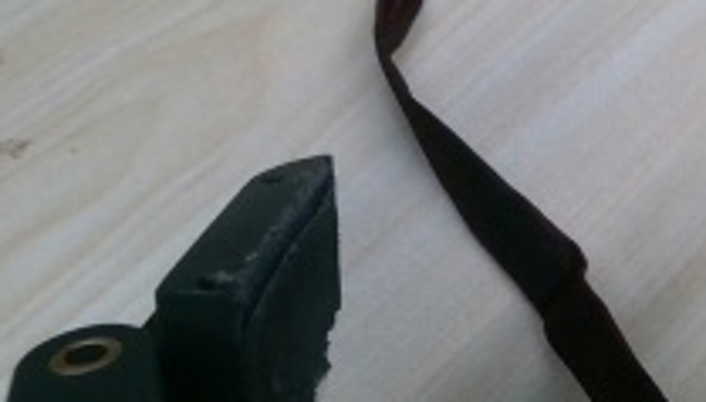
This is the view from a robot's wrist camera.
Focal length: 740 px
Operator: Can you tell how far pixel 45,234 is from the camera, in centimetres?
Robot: 16.7
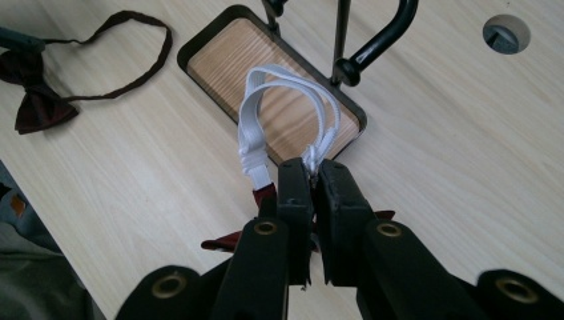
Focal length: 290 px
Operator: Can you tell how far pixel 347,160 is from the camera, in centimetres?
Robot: 30.2
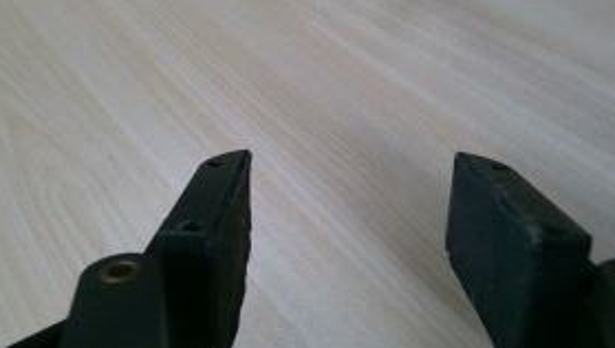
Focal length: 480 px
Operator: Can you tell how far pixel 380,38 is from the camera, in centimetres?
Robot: 16.5
